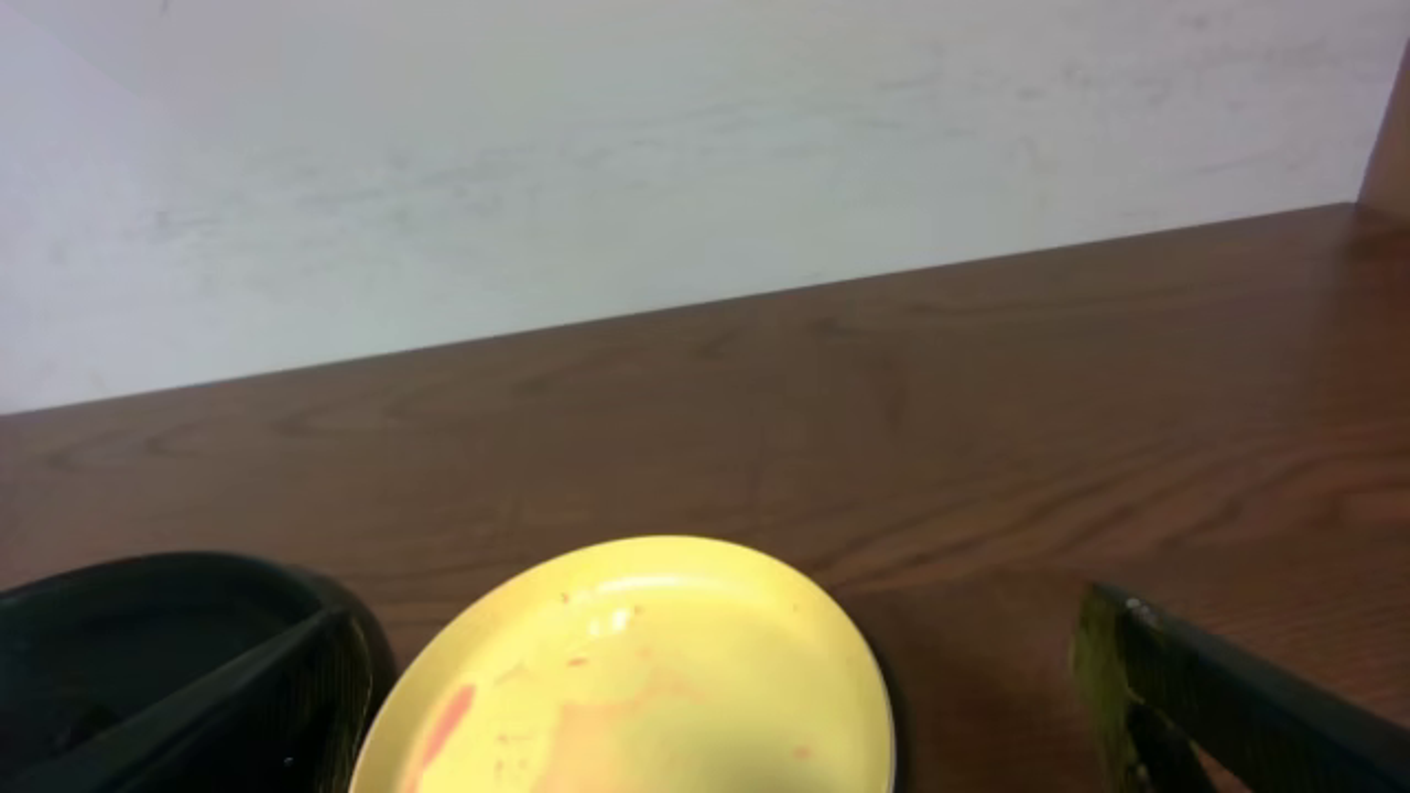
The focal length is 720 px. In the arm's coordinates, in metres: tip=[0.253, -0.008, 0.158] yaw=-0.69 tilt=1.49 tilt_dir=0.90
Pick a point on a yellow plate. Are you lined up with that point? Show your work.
Yellow plate: pixel (640, 675)
Spot straight below the gripper: below the image
Gap right in the image: about -0.052 m
Gap up in the image: about 0.137 m
Image right, in the arm's axes = (cos(yaw), sin(yaw)) = (cos(-0.69), sin(-0.69)) = (0.771, -0.637)
Image up, in the arm's axes = (-sin(yaw), cos(yaw)) = (0.637, 0.771)
Move = gap right * image right + gap up * image up = -0.052 * (0.771, -0.637) + 0.137 * (0.637, 0.771) = (0.047, 0.139) m
New position = tip + move = (0.253, -0.008) + (0.047, 0.139) = (0.300, 0.131) m
Length of the move = sqrt(0.047^2 + 0.139^2) = 0.147 m
Lined up (within 0.02 m)? 0.147 >= 0.02, so no
